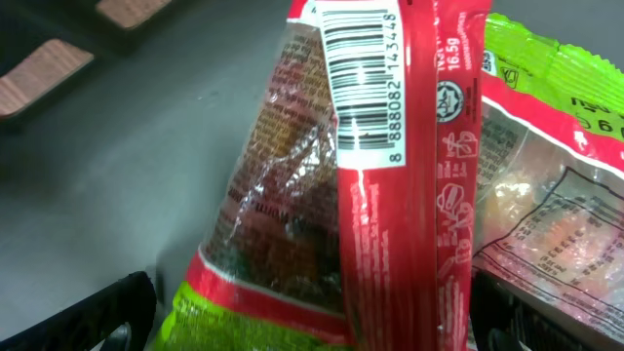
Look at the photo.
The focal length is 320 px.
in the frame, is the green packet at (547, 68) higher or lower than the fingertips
higher
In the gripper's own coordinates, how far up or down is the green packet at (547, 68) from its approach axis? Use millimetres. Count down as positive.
-61
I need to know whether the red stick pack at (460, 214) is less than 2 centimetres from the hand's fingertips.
no
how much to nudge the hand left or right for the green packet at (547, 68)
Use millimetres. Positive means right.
+65
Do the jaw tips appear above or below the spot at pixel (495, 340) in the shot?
above
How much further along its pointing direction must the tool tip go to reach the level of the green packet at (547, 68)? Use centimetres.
2
